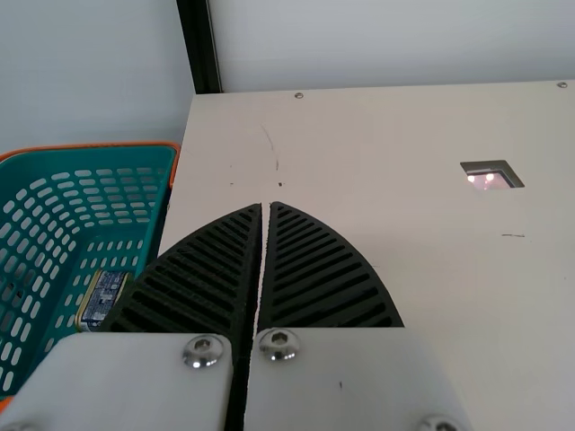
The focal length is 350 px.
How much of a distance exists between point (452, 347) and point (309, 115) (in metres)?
0.358

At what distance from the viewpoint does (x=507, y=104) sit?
0.536 metres

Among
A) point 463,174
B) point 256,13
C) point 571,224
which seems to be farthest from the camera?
point 256,13

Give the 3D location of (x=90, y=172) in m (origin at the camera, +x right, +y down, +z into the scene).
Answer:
(-0.333, -0.063, 0.587)

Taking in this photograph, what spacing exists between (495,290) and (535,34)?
494mm

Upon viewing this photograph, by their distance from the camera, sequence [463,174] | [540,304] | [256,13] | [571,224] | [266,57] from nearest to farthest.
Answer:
[540,304] < [571,224] < [463,174] < [256,13] < [266,57]

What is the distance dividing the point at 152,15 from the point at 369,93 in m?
0.350

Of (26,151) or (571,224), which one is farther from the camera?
(26,151)

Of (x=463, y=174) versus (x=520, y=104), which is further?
(x=520, y=104)

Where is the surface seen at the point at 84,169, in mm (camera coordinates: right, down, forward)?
(-336, -67, 574)

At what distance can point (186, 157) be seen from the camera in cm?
45.4

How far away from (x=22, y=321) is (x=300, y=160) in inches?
18.20

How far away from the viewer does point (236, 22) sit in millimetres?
529

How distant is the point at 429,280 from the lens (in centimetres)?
33.1

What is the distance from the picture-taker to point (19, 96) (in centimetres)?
58.8

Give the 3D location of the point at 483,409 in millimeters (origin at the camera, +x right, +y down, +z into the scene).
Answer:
(146, 148, 258)

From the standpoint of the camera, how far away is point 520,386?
0.267 metres

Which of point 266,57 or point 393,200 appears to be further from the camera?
point 266,57

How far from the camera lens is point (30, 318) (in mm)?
516

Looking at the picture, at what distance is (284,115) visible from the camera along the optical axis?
51.8 centimetres

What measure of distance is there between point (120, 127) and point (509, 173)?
0.634 m

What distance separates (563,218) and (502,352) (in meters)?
0.189

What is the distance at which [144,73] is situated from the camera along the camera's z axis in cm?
57.6
